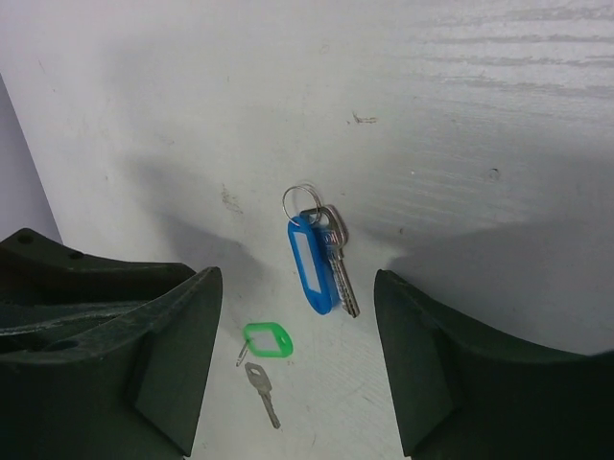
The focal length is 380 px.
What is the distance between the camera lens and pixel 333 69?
5.17 inches

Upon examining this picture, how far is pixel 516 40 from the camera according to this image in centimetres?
9.1

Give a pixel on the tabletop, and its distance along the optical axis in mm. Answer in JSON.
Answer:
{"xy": [499, 115], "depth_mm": 100}

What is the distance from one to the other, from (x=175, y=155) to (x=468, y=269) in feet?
0.608

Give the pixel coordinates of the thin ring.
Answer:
(302, 202)

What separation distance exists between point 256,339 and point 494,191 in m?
0.179

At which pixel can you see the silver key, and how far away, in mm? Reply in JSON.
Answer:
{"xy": [338, 260], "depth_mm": 162}

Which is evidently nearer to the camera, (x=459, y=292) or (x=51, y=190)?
(x=459, y=292)

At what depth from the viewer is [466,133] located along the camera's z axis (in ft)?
0.353

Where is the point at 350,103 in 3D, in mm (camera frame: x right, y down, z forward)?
(16, -44, 131)

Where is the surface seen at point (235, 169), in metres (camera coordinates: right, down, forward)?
(-0.036, -0.031, 0.195)

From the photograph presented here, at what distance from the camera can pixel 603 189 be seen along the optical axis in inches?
3.52

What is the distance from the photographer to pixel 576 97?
87mm

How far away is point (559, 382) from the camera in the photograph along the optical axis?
0.154ft

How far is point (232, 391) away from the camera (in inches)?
12.11

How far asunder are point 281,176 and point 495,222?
0.303ft

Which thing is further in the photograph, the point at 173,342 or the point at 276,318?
the point at 276,318

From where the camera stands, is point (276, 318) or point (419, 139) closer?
point (419, 139)

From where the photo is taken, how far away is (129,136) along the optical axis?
0.273 meters
